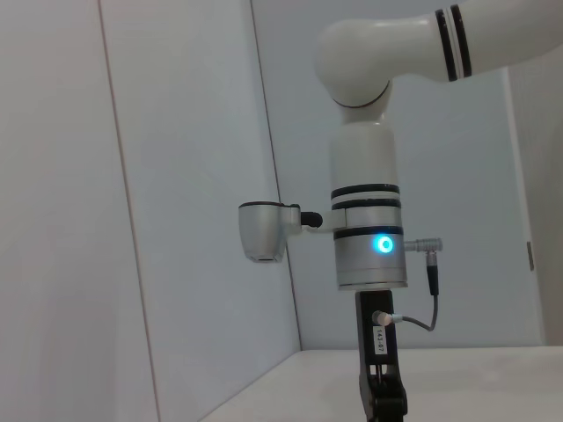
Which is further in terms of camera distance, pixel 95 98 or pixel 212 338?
pixel 212 338

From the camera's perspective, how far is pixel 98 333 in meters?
0.544

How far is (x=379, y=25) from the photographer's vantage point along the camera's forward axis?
1.417 ft

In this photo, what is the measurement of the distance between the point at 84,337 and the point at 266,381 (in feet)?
1.163

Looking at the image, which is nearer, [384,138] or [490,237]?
[384,138]

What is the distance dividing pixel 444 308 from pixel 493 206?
0.172 metres

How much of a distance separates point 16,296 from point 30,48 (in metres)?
0.233

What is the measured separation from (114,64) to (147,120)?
0.073m

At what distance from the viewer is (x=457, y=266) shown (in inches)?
31.99

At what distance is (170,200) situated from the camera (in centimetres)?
67.5

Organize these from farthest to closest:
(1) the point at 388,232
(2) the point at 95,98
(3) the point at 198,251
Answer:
(3) the point at 198,251
(2) the point at 95,98
(1) the point at 388,232

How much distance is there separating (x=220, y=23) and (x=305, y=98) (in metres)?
0.183

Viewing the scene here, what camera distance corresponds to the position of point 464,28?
0.409 m

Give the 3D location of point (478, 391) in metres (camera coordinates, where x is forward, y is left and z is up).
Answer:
(0.650, -0.244, -0.214)

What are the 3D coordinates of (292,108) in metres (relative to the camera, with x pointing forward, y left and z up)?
(0.922, -0.029, 0.181)

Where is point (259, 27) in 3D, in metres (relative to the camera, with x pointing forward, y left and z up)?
(0.944, 0.029, 0.327)

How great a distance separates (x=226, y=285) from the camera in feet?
2.503

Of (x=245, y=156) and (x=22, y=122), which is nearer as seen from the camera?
(x=22, y=122)

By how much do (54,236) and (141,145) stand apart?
0.172m

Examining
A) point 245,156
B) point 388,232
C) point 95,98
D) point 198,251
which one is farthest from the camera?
point 245,156

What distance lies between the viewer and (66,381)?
501 millimetres

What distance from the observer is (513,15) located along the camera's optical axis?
1.316 ft

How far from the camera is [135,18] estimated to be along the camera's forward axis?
66.1 centimetres
